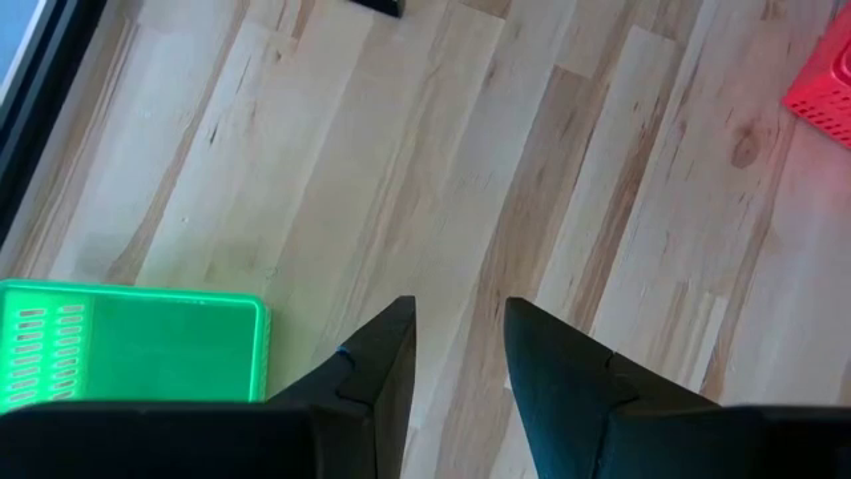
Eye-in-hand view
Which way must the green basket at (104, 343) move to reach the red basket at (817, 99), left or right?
right
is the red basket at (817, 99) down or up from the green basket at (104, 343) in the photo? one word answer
up
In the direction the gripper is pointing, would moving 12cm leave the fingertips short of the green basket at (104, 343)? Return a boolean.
True
